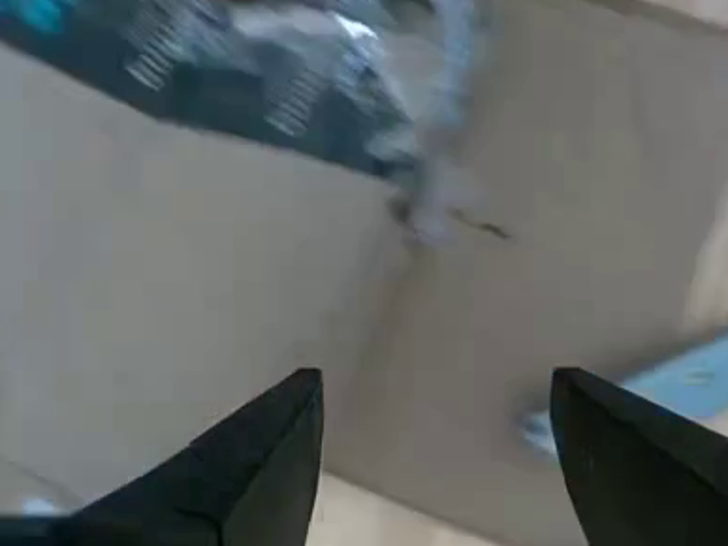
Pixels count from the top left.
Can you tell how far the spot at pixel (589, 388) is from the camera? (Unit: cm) Around 9.3 centimeters
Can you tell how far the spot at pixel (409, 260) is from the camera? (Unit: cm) Around 26.4 centimeters
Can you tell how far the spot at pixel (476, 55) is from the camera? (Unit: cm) Around 27.8 centimeters
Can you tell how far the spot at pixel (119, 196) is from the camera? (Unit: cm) Around 26.3 centimeters
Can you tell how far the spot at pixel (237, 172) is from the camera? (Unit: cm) Around 26.7 centimeters
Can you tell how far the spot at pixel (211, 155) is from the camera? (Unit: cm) Around 26.8 centimeters
